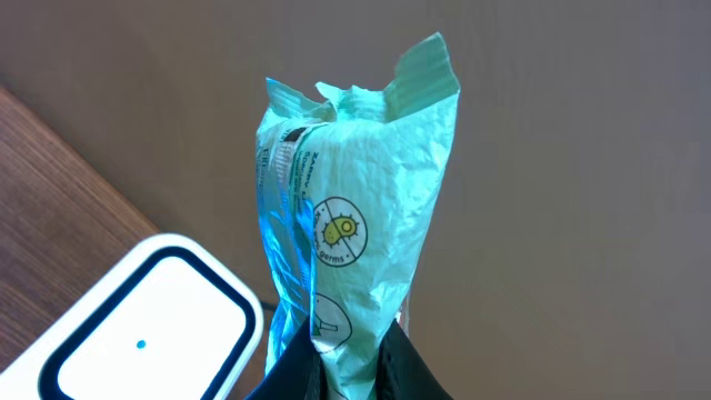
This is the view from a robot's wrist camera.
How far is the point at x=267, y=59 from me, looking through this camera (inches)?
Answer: ~8.4 in
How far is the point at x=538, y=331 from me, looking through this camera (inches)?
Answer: ~11.0 in
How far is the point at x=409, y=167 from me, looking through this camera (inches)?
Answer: ~2.7 in
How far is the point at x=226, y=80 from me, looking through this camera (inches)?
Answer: ~8.9 in
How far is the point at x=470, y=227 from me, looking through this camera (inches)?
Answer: ~9.6 in
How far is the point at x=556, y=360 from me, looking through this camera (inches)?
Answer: ~11.4 in
